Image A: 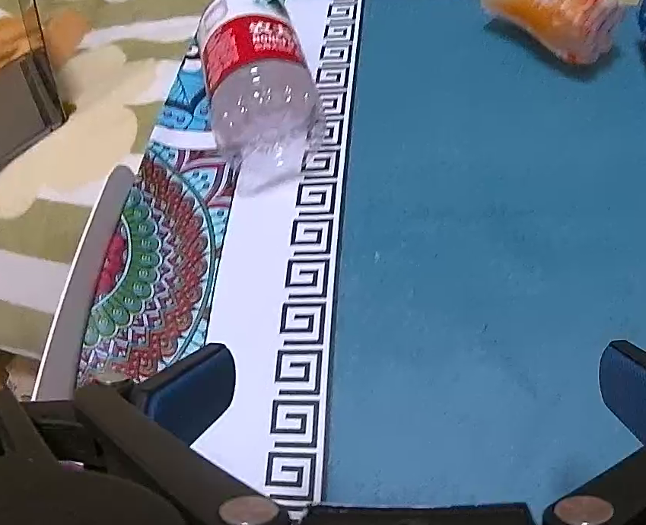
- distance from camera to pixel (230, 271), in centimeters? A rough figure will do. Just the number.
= 30
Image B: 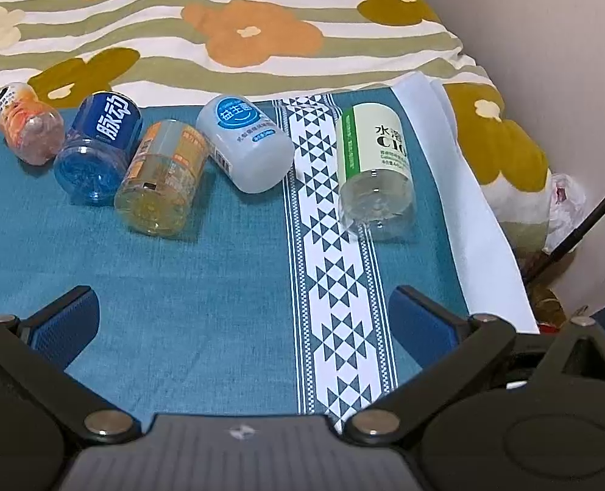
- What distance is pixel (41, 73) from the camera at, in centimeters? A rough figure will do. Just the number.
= 75
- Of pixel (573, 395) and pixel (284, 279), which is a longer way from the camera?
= pixel (284, 279)
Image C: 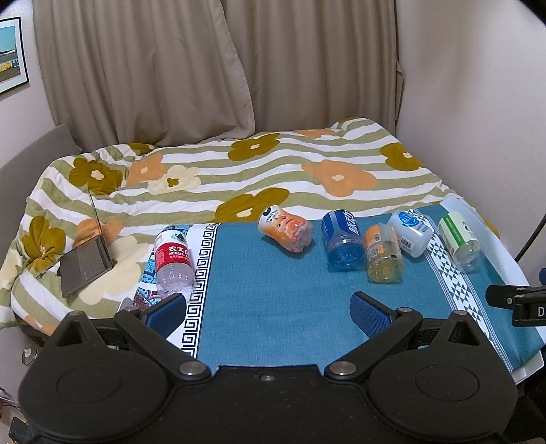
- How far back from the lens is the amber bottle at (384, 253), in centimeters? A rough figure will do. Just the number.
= 35
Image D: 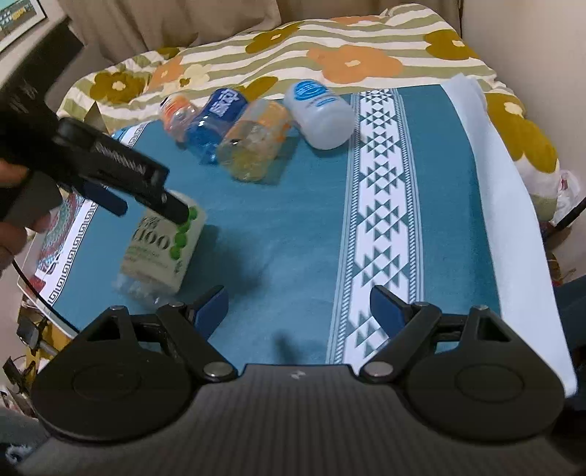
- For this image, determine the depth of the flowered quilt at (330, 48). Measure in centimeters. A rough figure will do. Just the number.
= 75
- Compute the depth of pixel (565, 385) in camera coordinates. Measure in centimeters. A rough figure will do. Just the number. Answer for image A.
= 24
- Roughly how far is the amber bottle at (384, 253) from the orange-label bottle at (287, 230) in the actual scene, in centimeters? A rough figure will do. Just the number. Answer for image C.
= 16
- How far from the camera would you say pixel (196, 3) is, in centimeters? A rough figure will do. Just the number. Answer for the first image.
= 78
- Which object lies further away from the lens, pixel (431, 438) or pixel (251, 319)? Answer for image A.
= pixel (251, 319)
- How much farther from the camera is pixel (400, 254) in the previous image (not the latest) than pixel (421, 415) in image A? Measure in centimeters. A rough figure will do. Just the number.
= 10
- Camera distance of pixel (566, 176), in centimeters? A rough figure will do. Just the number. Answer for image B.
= 75
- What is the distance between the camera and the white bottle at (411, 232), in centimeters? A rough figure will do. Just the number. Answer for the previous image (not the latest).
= 38
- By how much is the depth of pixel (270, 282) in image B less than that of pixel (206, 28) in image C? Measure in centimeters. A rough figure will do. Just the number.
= 62
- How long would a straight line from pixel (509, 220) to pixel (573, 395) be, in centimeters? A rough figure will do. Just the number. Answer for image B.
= 53
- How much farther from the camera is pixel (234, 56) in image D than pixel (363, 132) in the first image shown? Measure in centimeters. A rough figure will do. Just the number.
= 64
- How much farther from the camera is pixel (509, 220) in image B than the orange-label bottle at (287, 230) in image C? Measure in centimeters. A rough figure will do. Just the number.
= 13
